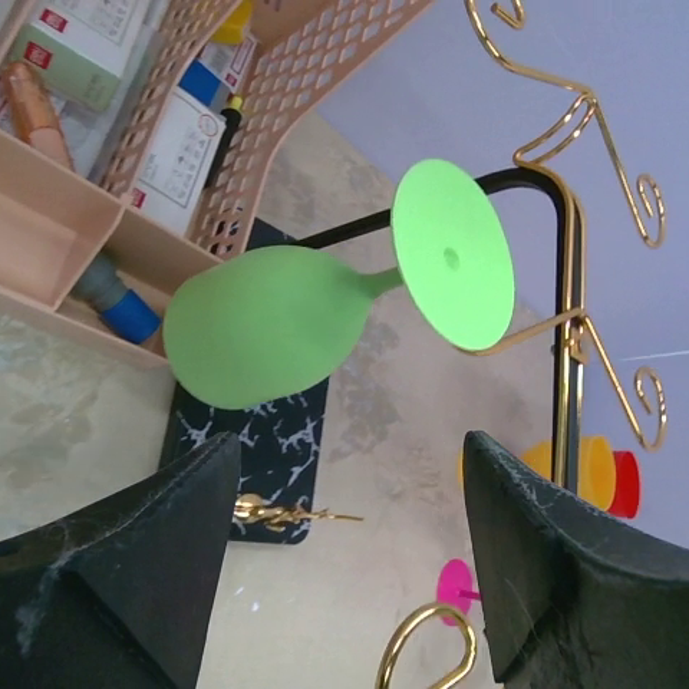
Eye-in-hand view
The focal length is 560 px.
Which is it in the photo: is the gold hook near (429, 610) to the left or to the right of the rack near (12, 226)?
right
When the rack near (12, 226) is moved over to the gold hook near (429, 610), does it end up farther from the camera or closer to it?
closer
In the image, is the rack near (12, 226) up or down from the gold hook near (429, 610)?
up
